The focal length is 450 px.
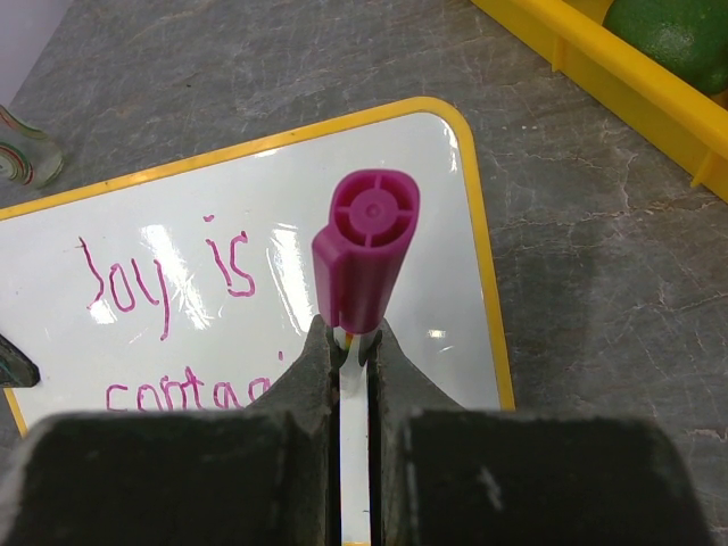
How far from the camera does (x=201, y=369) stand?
23.0 cm

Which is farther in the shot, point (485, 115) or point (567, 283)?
point (485, 115)

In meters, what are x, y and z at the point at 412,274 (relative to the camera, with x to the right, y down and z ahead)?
(0.021, 0.000, 0.185)

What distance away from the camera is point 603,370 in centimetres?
24.3

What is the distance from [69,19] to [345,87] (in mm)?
544

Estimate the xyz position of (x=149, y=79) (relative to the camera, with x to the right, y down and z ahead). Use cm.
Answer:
(-25.0, -22.9, 51.9)

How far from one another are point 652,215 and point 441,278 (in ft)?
0.548

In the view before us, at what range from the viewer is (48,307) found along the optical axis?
0.250 metres

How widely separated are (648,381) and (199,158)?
0.253 m

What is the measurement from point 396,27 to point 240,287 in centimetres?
31.3

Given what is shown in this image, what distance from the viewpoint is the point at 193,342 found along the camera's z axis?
0.745ft

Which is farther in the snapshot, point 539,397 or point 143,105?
point 143,105

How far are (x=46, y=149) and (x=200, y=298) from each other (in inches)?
16.49

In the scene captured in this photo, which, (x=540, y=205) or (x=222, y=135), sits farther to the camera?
(x=222, y=135)

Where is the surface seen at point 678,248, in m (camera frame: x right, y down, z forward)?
(0.181, -0.014, 0.252)

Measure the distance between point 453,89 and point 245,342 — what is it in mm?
260

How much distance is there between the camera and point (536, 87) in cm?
32.6

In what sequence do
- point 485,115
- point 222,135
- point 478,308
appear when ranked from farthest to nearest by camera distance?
point 222,135 → point 485,115 → point 478,308

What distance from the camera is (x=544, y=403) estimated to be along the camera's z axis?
24.7cm

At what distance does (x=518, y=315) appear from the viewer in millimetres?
270

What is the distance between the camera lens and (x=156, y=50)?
21.18 inches

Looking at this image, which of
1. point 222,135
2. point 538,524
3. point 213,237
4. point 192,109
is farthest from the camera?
point 192,109

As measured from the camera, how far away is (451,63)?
364 mm
